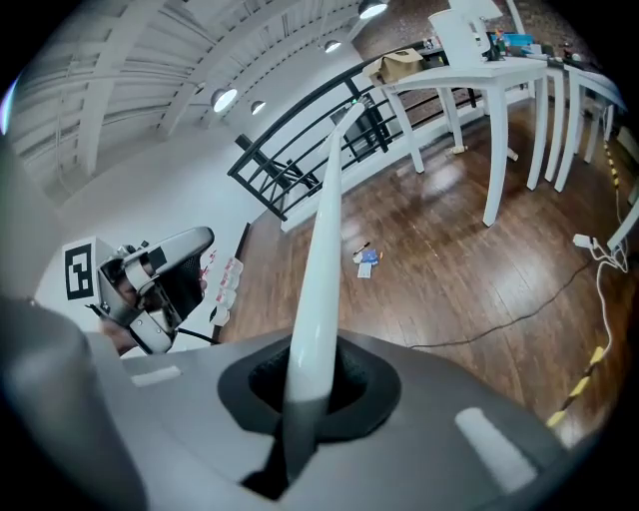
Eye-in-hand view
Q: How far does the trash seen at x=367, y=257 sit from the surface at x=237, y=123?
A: approx 6.93 meters
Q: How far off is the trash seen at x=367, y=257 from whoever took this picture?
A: Approximately 1.01 meters.
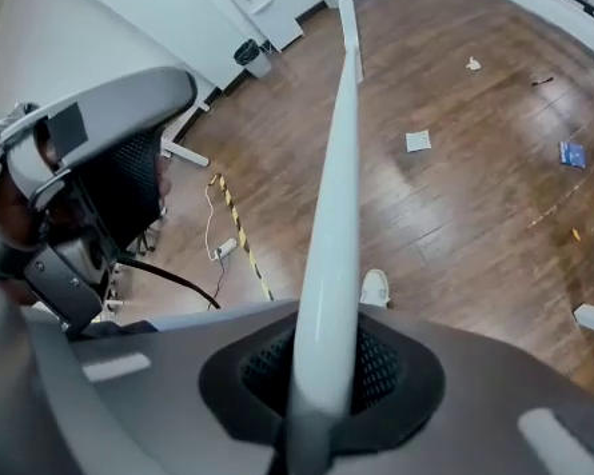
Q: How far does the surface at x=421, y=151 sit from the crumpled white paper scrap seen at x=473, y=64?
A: approx 0.60 meters
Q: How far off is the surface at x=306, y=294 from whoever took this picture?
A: Approximately 0.10 meters.
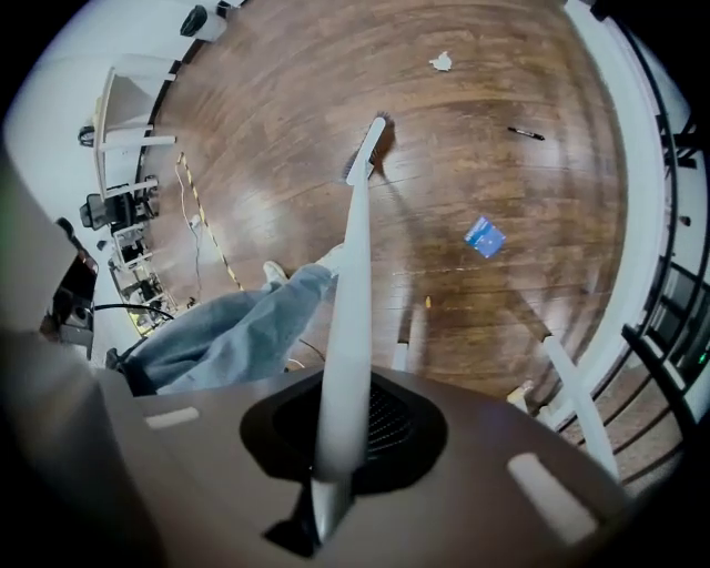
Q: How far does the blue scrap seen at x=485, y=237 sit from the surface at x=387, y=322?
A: approx 0.54 meters
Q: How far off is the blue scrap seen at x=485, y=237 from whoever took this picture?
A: Approximately 0.48 meters.
